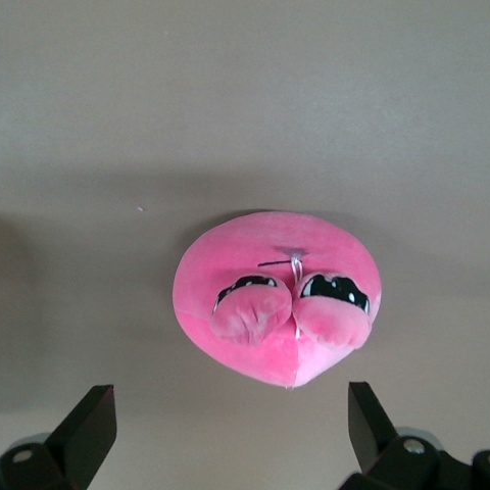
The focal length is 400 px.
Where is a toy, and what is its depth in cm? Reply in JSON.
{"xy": [278, 290], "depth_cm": 24.8}
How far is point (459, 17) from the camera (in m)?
0.360
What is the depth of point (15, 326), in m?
0.454
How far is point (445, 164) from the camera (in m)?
0.392
